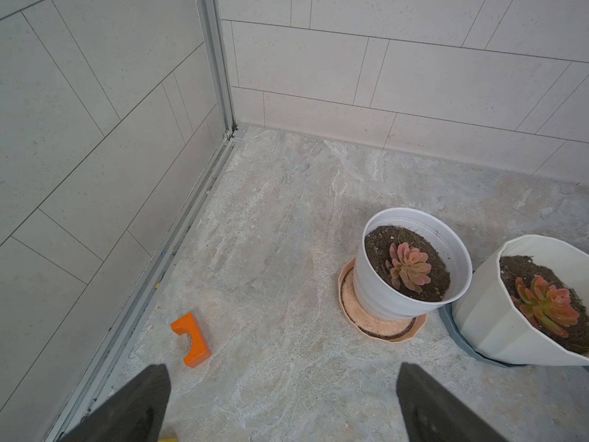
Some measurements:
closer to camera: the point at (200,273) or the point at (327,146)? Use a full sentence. Measured from the camera, the closer of the point at (200,273) and the point at (327,146) is the point at (200,273).
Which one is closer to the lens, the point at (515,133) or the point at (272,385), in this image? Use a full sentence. Of the point at (515,133) and the point at (272,385), the camera is closer to the point at (272,385).
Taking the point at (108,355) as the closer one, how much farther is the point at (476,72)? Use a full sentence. Behind the point at (108,355), at a greater camera distance, sits the point at (476,72), by 13.6cm.
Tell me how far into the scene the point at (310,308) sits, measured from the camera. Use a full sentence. The depth at the point at (310,308) is 38.0cm.
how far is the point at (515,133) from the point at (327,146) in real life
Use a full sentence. As the crow flies, the point at (327,146) to the point at (515,133) is 39.0cm.
